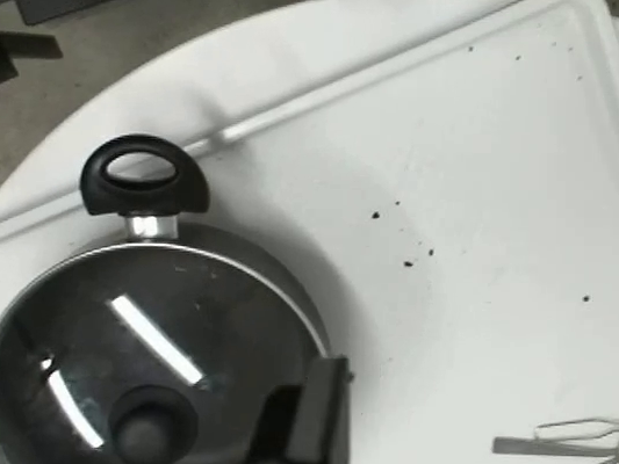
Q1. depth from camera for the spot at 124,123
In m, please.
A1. 0.678m

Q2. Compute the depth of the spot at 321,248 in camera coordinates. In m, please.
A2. 0.693m

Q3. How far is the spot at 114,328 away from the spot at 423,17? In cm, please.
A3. 33.8cm

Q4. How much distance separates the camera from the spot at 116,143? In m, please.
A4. 0.575m

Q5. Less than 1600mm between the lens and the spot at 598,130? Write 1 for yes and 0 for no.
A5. 1

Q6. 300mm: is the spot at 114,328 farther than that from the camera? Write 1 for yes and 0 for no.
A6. 1

